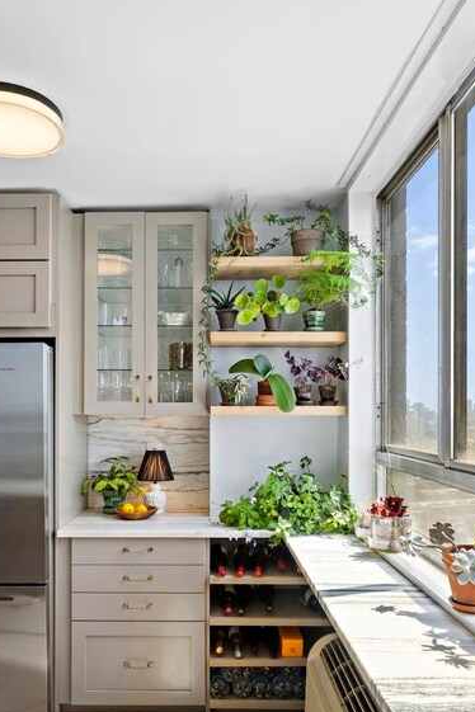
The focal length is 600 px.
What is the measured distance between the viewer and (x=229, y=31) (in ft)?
5.90

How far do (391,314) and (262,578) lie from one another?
1372 mm

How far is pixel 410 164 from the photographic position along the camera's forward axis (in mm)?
2644

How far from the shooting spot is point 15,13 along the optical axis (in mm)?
1682

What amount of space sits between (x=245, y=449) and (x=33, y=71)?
1984 mm

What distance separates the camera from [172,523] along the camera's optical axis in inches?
114

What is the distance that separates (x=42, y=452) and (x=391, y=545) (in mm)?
1543

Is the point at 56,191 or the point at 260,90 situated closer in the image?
the point at 260,90

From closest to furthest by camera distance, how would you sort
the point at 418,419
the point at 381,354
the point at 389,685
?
the point at 389,685 < the point at 418,419 < the point at 381,354

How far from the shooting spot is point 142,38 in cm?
181

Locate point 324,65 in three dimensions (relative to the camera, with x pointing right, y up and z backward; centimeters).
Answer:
(27, 90, -199)

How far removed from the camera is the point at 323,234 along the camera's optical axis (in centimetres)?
300

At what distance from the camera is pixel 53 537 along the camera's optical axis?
269 cm

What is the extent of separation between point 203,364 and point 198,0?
1.72 meters

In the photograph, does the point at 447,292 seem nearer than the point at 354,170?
Yes

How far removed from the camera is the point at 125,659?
266cm

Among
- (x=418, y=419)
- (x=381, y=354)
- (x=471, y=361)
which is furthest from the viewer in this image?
(x=381, y=354)

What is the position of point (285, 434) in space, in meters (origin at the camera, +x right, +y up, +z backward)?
(0.25, -0.43, -3.20)

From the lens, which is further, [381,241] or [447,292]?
[381,241]

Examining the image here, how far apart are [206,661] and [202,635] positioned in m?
0.12

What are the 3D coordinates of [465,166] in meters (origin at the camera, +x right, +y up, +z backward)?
(0.76, 0.62, -2.12)

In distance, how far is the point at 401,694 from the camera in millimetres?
1157

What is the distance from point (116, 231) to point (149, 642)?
2.04 metres
